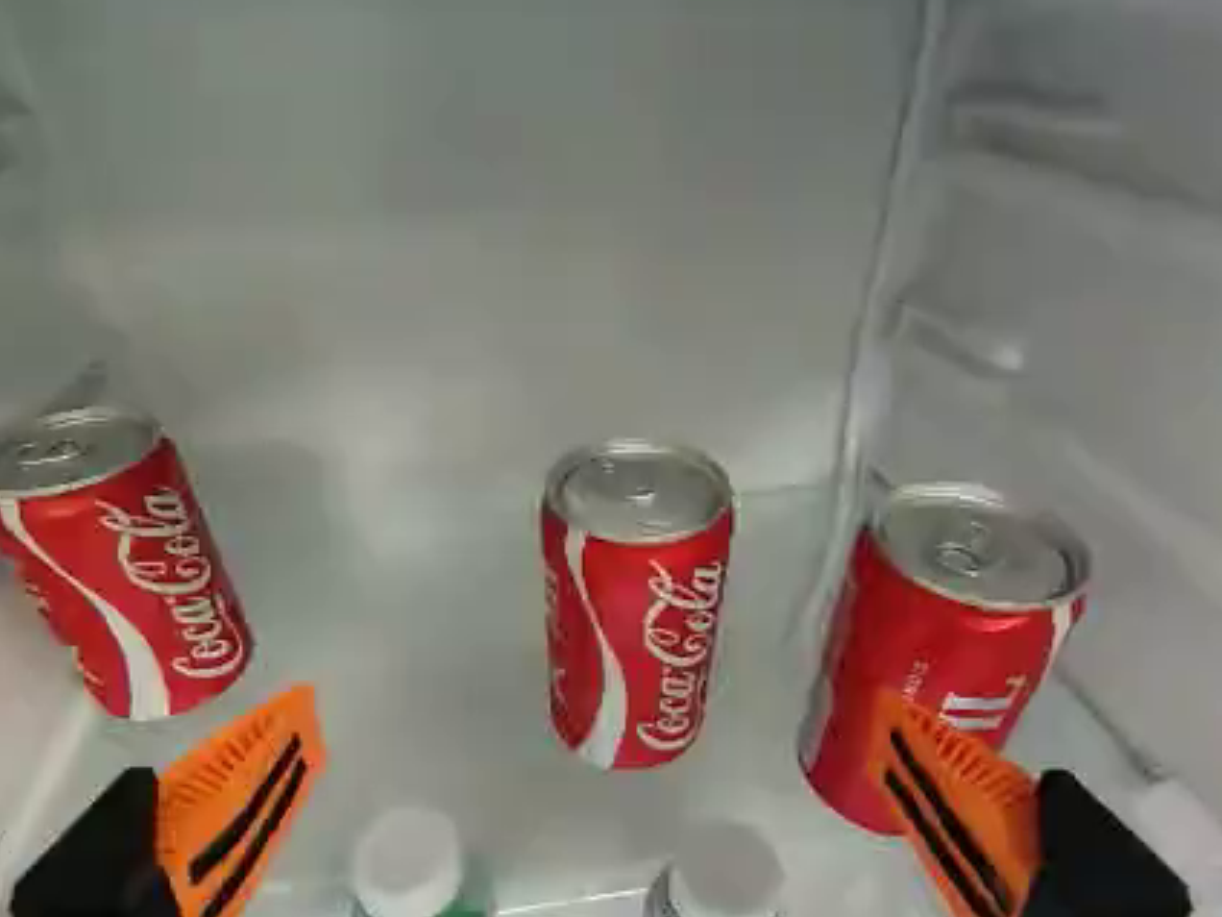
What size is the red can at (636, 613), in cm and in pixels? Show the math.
Actual span: about 11.6 cm
Opposite edges: (636, 439), (636, 771)
Apparent span = 771 - 439 = 332 px
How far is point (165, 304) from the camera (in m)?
0.306
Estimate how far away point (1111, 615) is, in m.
0.255
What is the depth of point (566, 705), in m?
0.239
